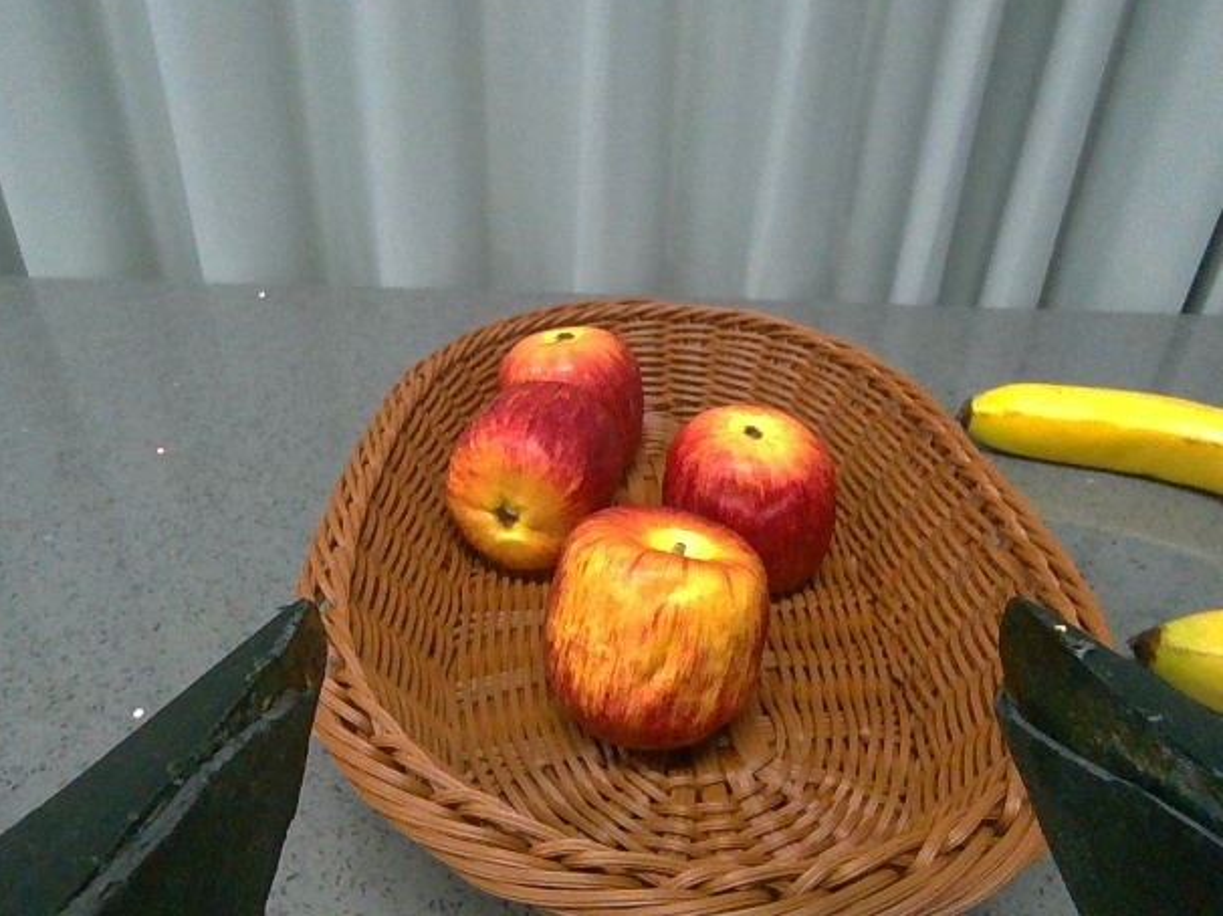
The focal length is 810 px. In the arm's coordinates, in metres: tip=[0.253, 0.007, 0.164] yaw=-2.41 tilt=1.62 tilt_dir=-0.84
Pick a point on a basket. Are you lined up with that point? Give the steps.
Basket: at (901, 757)
Where the gripper would land if lowered straight down: below the image
Gap right in the image ≈ 0.096 m
Gap up in the image ≈ 0.097 m
Image right, in the arm's axes = (cos(yaw), sin(yaw)) = (cos(-2.41), sin(-2.41)) = (-0.744, -0.668)
Image up, in the arm's axes = (-sin(yaw), cos(yaw)) = (0.668, -0.744)
Move = gap right * image right + gap up * image up = 0.096 * (-0.744, -0.668) + 0.097 * (0.668, -0.744) = (-0.007, -0.136) m
New position = tip + move = (0.253, 0.007) + (-0.007, -0.136) = (0.246, -0.129) m
Length of the move = sqrt((-0.007)^2 + (-0.136)^2) = 0.136 m
Lined up (within 0.02 m)? 0.136 >= 0.02, so no
